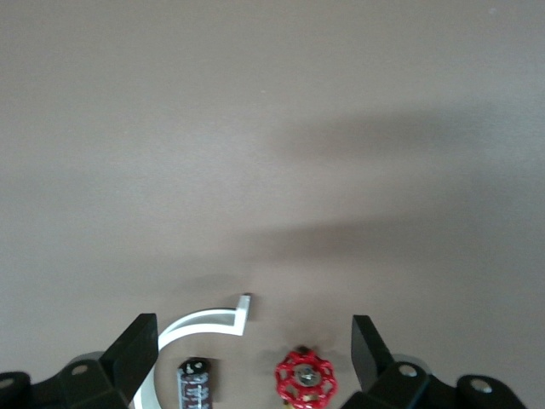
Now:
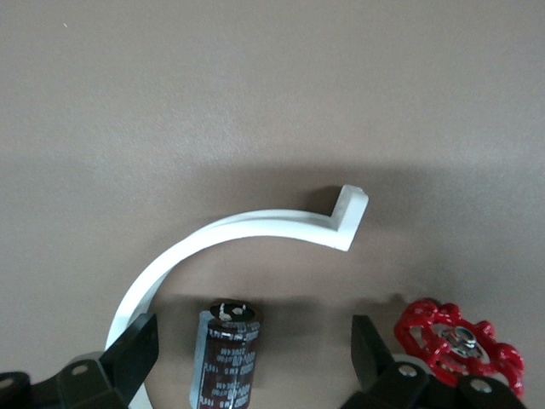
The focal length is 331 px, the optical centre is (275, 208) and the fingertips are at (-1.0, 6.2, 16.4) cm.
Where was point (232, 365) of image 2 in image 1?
[195, 396]
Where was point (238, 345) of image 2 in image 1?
[196, 386]
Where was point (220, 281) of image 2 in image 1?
[189, 349]
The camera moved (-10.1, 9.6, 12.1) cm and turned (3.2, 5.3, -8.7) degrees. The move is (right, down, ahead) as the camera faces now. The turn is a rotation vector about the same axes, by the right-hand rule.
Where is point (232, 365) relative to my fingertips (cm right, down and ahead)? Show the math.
In image 1: (195, 396)
Lens distortion: small
Without the rotation = (195, 396) rotated by (-3.2, -5.3, 8.7) degrees = (127, 410)
Shift in x = 127 - 232 = -105 px
Pixels from centre = 127 - 275 = -148 px
Depth = (focal length * move right - pixels from centre * move ahead) / shift = (331 * (-10.1) - (-148) * 12.1) / (-105) = (-3343.1 - (-1790.8)) / (-105) = -1552.3 / (-105) = 14.8 cm
Right of the camera = (x - centre x) * depth / focal length = (232 - 275) * 14.8 / 331 = -1.9 cm
Down from the camera = (y - centre y) * depth / focal length = (365 - 208) * 14.8 / 331 = 7.0 cm
From the fingertips = (right, down, depth) - fingertips = (-1.9, 7.0, 14.8) - (-1.0, 6.2, 16.4) = (-0.9, 0.8, -1.6) cm
Between the fingers? yes
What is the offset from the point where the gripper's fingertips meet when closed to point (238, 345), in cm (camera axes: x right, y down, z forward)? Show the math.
In image 1: (196, 386)
Lens distortion: small
Without the rotation = (196, 386) rotated by (-3.2, -5.3, 8.7) degrees = (130, 399)
Shift in x = 130 - 238 = -108 px
Pixels from centre = 130 - 275 = -145 px
Depth = (focal length * move right - pixels from centre * move ahead) / shift = (331 * (-10.1) - (-145) * 12.1) / (-108) = (-3343.1 - (-1754.5)) / (-108) = -1588.6 / (-108) = 14.7 cm
Right of the camera = (x - centre x) * depth / focal length = (238 - 275) * 14.7 / 331 = -1.6 cm
Down from the camera = (y - centre y) * depth / focal length = (345 - 208) * 14.7 / 331 = 6.1 cm
From the fingertips = (right, down, depth) - fingertips = (-1.6, 6.1, 14.7) - (-1.0, 6.2, 16.4) = (-0.6, -0.1, -1.7) cm
Between the fingers? yes
